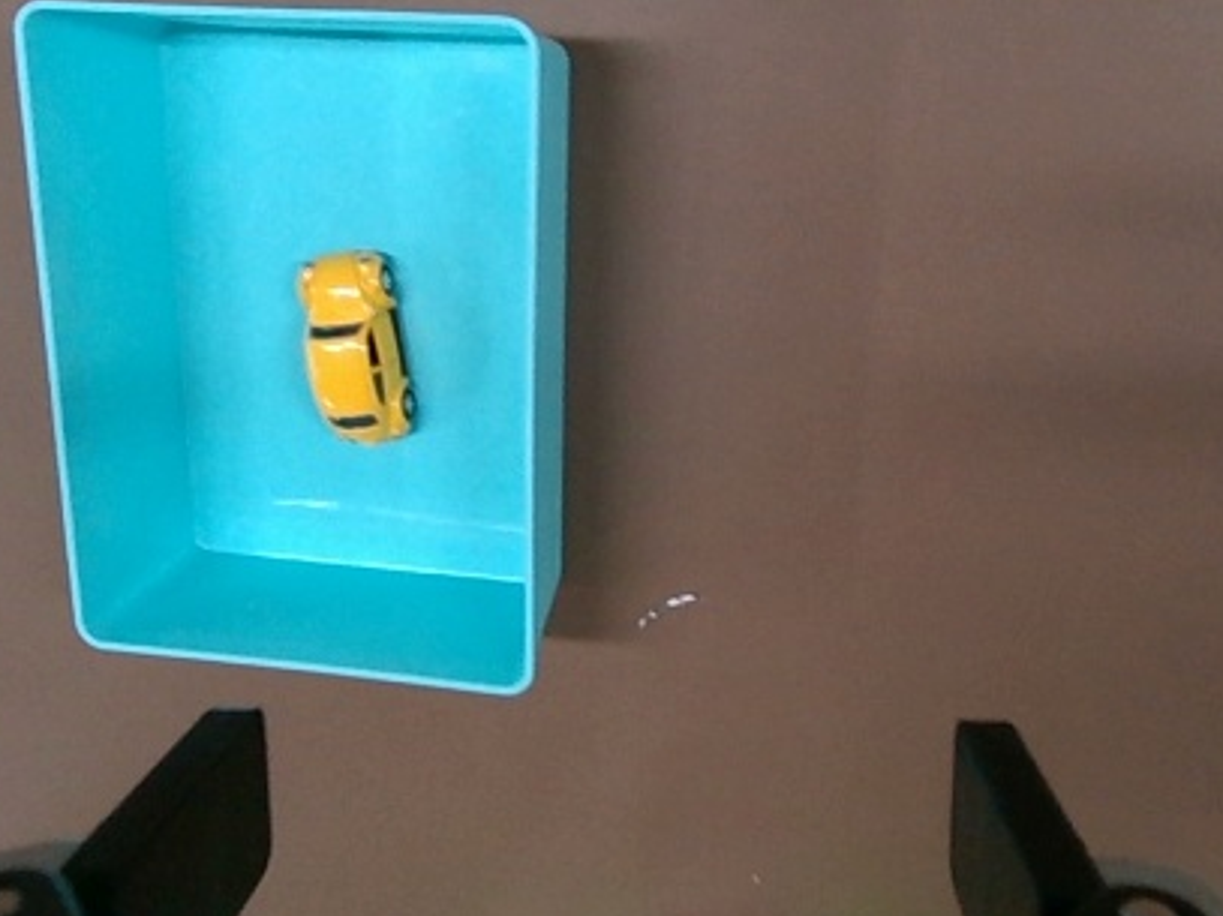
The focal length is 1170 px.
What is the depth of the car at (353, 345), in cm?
61.2
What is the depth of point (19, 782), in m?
0.745
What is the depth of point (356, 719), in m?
0.703
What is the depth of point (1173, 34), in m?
0.556
